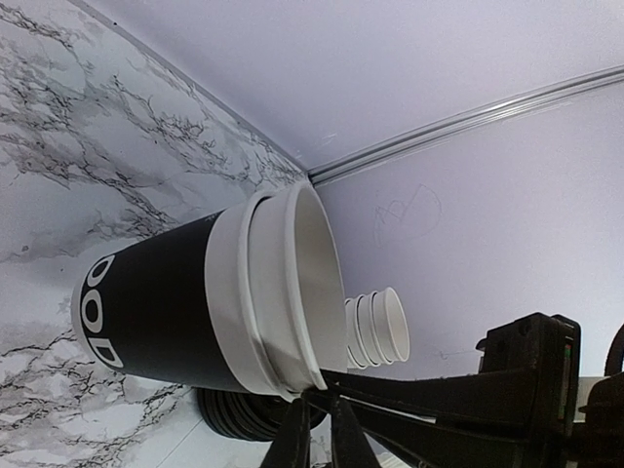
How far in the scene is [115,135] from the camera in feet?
0.898

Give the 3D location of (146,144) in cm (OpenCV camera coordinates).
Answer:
(-18.4, -10.3, 31.1)

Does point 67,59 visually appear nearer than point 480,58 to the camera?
Yes

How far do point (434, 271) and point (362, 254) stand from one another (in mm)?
157

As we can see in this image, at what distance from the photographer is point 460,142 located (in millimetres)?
647

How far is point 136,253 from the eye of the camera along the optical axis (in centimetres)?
12.6

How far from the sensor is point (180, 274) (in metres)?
0.109

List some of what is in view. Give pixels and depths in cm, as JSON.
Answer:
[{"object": "outer cup", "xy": [167, 312], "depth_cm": 10.7}]

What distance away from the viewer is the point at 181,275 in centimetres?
10.8

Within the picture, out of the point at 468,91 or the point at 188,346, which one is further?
the point at 468,91

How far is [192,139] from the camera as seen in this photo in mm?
385

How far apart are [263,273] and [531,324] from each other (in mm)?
104

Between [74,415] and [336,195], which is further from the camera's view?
[336,195]

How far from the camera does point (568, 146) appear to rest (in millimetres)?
533

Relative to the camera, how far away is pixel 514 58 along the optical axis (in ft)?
1.592

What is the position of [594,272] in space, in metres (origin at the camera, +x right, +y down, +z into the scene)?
(0.518, 0.059, 0.466)

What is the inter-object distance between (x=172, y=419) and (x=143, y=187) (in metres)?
0.221

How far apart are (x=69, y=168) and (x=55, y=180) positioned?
20 mm
